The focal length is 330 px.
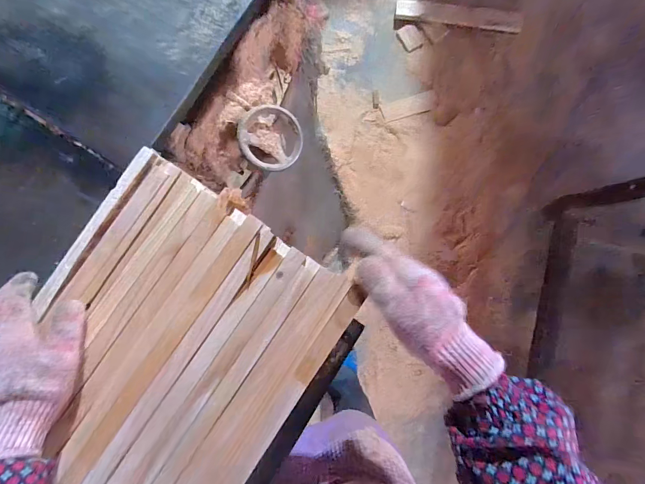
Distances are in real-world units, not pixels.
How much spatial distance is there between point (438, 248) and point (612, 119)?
2.560 feet

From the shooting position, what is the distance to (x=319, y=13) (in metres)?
1.200

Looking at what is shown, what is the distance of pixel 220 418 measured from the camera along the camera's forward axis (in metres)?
0.341

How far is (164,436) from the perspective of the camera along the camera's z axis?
337mm

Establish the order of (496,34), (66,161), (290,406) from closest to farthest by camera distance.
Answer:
(290,406)
(66,161)
(496,34)

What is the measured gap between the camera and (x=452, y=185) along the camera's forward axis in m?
1.179

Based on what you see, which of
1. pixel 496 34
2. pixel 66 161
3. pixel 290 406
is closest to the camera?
pixel 290 406

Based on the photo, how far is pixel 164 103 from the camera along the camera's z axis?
44.3 centimetres

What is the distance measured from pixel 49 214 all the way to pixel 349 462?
0.591 m

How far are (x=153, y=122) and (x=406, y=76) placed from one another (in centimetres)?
101.9

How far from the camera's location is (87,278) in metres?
0.349

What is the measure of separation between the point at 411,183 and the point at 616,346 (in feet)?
2.857

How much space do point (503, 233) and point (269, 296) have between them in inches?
41.99

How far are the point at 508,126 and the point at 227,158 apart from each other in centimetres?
111.4

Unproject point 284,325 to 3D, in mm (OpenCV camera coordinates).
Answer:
(-39, 87, 347)

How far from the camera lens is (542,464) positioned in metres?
0.244

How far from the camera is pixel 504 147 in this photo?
118.2cm

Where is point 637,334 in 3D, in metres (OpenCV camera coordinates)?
(1.029, 0.302, 1.091)

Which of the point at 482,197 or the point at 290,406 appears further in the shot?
the point at 482,197

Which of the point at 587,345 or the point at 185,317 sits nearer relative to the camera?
the point at 185,317

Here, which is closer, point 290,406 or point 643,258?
point 290,406

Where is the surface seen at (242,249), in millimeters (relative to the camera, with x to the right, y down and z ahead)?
(-84, 8, 351)

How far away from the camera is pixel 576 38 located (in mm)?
1212
